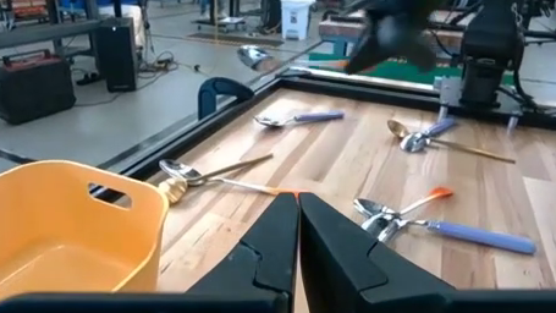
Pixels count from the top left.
Input: Depth of point (235, 23) minus depth of point (347, 23)?
[a] 10.14 m
[b] 3.65 m
[c] 6.09 m
[d] 16.91 m
Output: b
Input: For my depth test, please say which of point (446, 43) and point (4, 61) is the farther object.
[a] point (4, 61)
[b] point (446, 43)
Output: a
Input: What distance is point (482, 78) from the camera at?
[a] 0.39 m
[b] 0.67 m
Output: b
Input: Can you measure point (4, 61) to point (43, 135)?
[a] 0.75 m
[b] 1.40 m
Output: a
Input: How far does point (114, 65) lie from the point of view of this shot?
[a] 3.57 m
[b] 5.30 m
Output: a
Input: Estimate depth: point (43, 135).
[a] 4.15 m
[b] 2.67 m
Output: b
Input: How far apart, point to point, are point (482, 78) and point (347, 23)?
[a] 2.54 m
[b] 1.19 m
[c] 1.74 m
[d] 3.71 m
Output: b
Input: I want to know how far point (235, 23) is from point (114, 65).
[a] 2.29 m
[b] 5.09 m
[c] 3.42 m
Output: a
